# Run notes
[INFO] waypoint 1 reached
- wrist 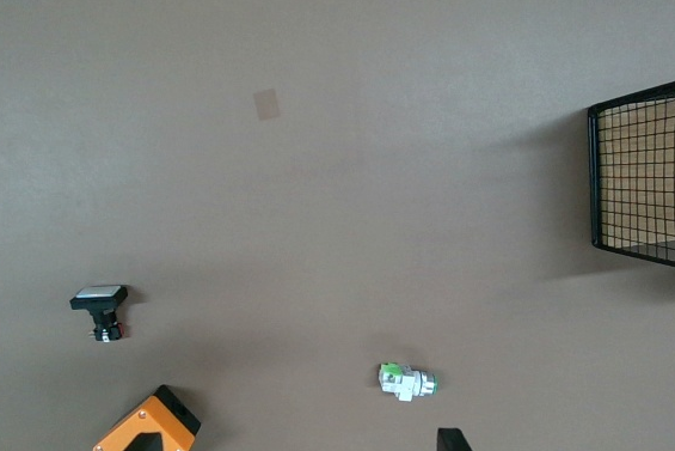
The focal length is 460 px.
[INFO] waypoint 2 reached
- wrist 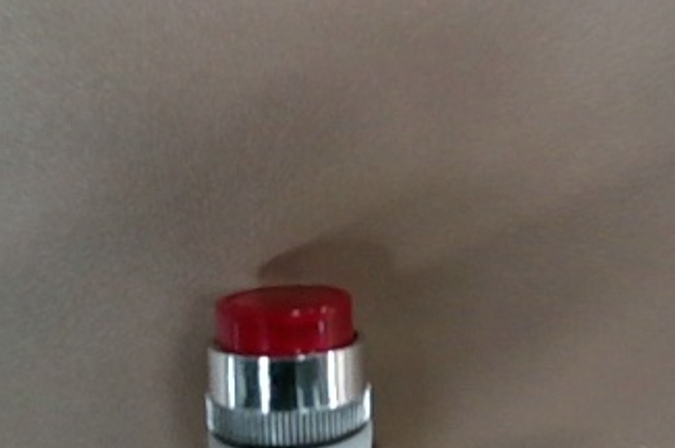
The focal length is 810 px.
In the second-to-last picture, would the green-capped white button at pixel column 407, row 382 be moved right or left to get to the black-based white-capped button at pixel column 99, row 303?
Left.
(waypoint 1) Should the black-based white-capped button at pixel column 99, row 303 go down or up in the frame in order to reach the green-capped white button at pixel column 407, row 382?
Down.
